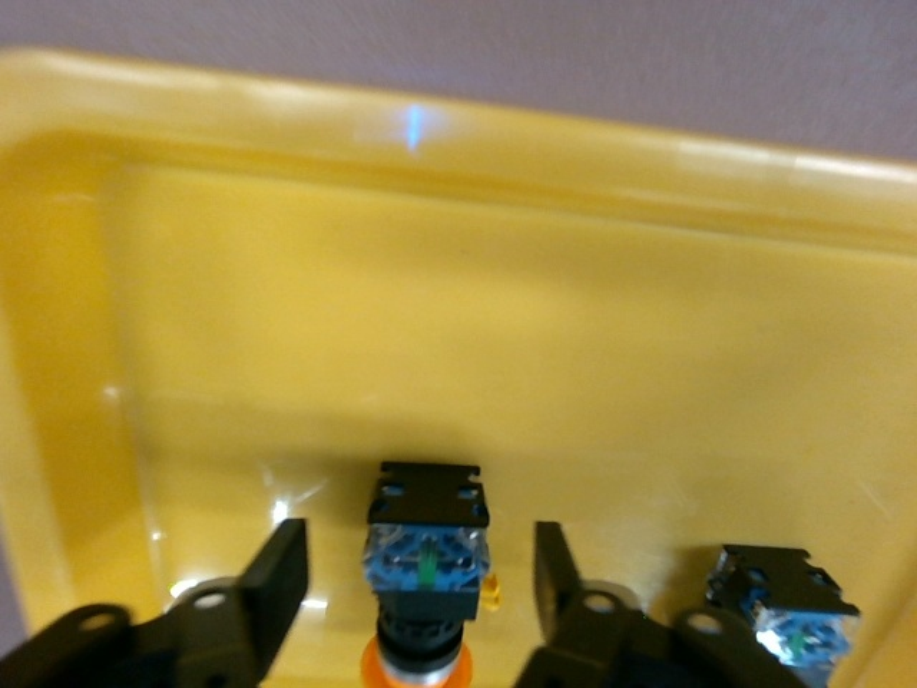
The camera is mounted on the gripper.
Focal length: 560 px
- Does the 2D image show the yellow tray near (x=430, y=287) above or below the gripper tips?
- Above.
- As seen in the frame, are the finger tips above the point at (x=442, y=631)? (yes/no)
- Yes.
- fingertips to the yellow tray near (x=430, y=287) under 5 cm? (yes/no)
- no
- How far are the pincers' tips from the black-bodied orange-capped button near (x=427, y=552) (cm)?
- Approximately 0.5 cm.
